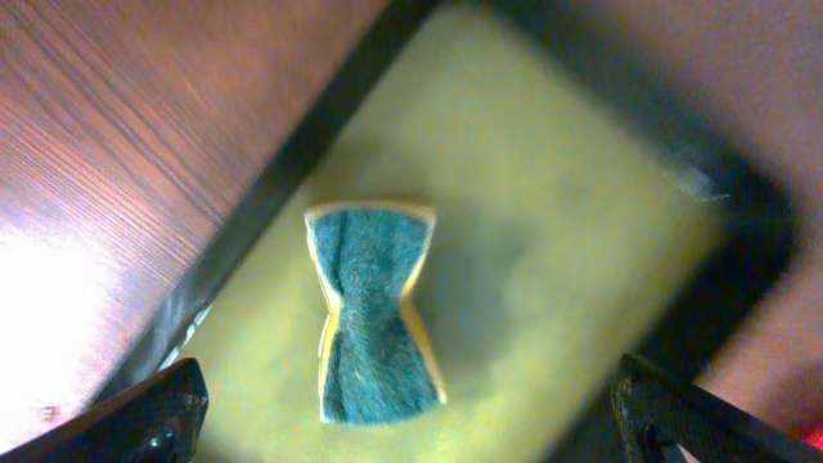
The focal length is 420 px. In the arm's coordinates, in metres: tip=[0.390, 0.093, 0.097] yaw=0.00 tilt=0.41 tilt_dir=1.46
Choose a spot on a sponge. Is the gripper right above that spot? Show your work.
Sponge: at (369, 237)
Spot straight below the gripper: (401, 305)
Offset right in the picture: about -0.013 m
Offset up in the picture: about 0.028 m
Picture right, in the arm's axes = (cos(yaw), sin(yaw)) = (cos(0.00), sin(0.00)) = (1.000, 0.000)
Picture up, in the arm's axes = (-sin(yaw), cos(yaw)) = (0.000, 1.000)
Move = offset right * picture right + offset up * picture up = -0.013 * (1.000, 0.000) + 0.028 * (0.000, 1.000) = (-0.013, 0.028) m
New position = tip + move = (0.390, 0.093) + (-0.013, 0.028) = (0.377, 0.121) m
Distance to move = sqrt((-0.013)^2 + 0.028^2) = 0.031 m
Lined up (within 0.02 m)? 0.031 >= 0.02, so no
